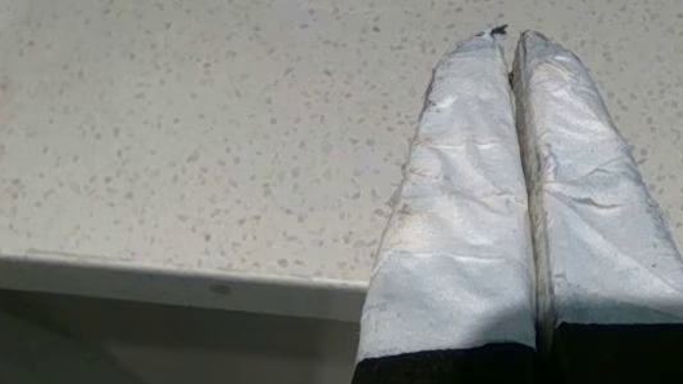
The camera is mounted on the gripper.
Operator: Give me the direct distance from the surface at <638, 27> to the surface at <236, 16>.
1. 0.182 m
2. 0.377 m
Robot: 1
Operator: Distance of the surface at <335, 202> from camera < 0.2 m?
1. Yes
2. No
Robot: 2
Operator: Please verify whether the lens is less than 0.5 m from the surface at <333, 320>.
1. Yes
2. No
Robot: 1
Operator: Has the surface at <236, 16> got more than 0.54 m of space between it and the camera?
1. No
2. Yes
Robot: 1
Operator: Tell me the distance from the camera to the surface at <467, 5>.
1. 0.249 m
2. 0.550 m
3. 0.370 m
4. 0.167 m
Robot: 3
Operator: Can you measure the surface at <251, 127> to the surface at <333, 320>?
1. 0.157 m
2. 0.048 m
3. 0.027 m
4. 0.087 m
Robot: 4
